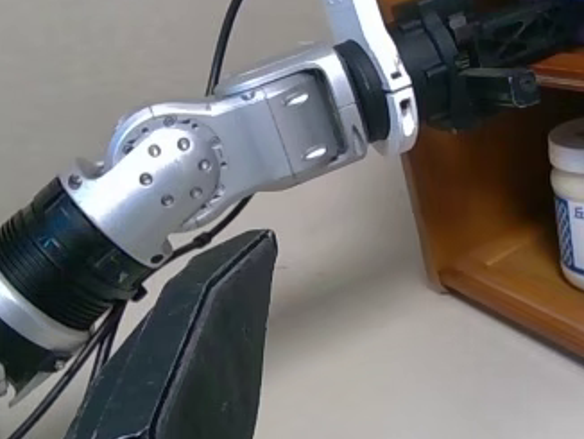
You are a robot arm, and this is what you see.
So how far away from us is the spot at 403,335 in this picture? (Unit: cm) Round it.
Answer: 43 cm.
How far are the spot at 20,223 and the spot at 403,335 from each other? (Unit: cm) Round it.
Answer: 23 cm.
Of the spot at 577,52 and the spot at 20,223, which has the smaller depth?
Answer: The spot at 20,223.
Which is farther away in this picture, the spot at 445,280 or the spot at 103,380?
Answer: The spot at 445,280.
Estimate how far the spot at 445,280 lies from the spot at 577,52 in the physical scene. (Unit: cm) Round it.
Answer: 17 cm.
